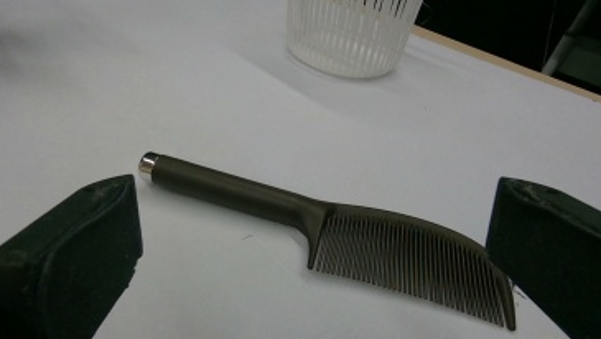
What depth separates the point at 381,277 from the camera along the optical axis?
0.184 m

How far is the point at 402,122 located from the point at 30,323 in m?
0.296

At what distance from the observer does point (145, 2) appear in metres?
0.476

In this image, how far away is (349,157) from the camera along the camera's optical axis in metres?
0.266

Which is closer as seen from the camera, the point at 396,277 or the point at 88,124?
the point at 396,277

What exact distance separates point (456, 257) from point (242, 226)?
118 millimetres

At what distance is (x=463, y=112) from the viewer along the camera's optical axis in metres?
0.335

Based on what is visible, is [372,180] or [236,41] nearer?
[372,180]

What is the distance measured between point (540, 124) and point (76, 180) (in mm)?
381

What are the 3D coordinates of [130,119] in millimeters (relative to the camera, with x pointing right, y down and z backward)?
(-133, -39, -273)

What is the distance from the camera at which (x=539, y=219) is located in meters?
0.077

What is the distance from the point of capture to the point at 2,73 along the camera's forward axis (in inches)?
11.89

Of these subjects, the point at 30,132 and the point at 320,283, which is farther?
the point at 30,132

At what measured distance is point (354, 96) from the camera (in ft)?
1.105

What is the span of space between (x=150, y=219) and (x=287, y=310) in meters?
0.094

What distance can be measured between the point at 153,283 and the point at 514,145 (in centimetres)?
29.1

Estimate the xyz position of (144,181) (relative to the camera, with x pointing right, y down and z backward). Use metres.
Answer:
(-0.100, 0.008, -0.225)

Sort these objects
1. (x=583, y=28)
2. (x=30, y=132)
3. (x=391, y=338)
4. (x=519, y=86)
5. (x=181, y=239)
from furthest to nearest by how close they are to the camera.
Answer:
(x=583, y=28)
(x=519, y=86)
(x=30, y=132)
(x=181, y=239)
(x=391, y=338)

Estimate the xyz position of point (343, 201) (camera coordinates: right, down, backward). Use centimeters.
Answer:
(2.7, 2.1, -23.2)

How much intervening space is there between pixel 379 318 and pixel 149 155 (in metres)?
0.157

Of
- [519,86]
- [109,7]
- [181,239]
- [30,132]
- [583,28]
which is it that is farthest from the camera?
[583,28]

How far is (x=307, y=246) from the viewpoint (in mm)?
202

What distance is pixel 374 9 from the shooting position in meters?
0.311
